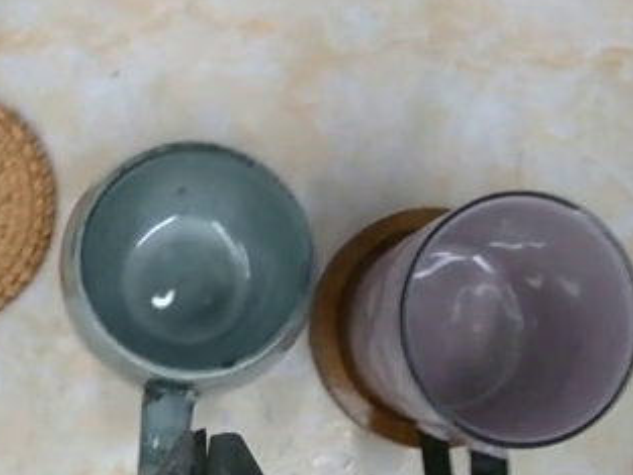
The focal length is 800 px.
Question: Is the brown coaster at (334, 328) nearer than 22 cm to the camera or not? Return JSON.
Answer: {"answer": false}

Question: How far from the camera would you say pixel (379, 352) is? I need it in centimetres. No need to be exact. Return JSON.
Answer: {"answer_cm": 30}

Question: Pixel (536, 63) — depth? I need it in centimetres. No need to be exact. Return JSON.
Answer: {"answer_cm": 40}

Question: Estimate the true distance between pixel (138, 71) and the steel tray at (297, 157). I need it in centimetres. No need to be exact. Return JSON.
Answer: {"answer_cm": null}

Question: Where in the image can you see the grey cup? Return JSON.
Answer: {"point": [189, 267]}

